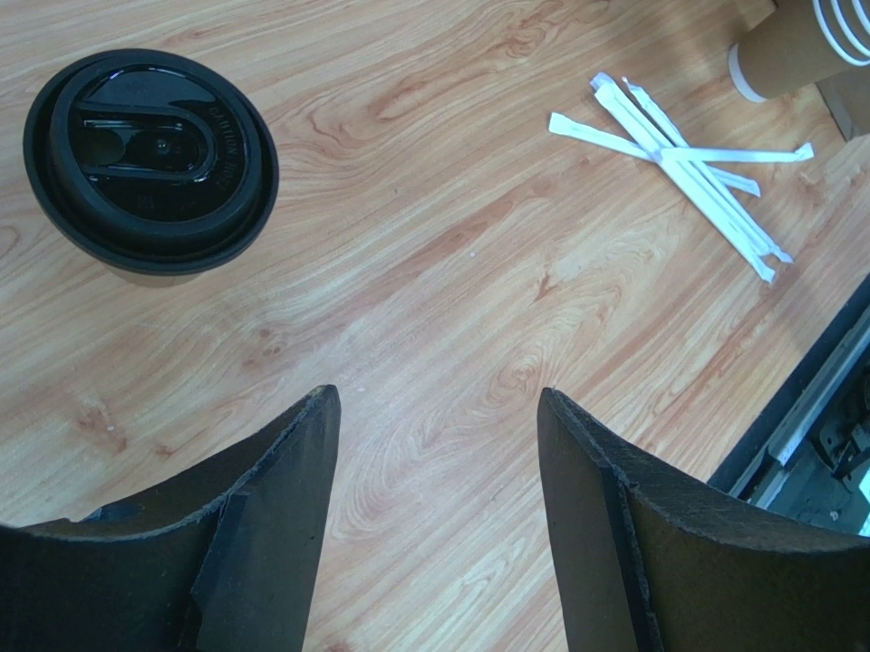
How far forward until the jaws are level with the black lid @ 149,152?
Approx. 10.6 cm.
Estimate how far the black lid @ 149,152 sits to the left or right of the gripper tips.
Left by 10.8 cm.
